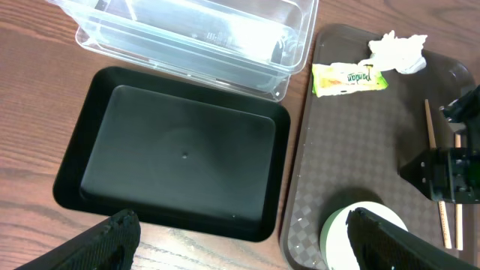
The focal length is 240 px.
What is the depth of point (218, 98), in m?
0.359
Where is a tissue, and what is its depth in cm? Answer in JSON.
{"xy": [395, 52], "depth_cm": 40.8}
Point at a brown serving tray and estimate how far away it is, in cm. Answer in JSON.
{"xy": [364, 135], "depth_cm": 39.2}
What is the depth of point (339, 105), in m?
0.398
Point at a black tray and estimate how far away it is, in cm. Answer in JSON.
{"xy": [177, 148], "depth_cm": 34.5}
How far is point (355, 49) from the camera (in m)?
0.429
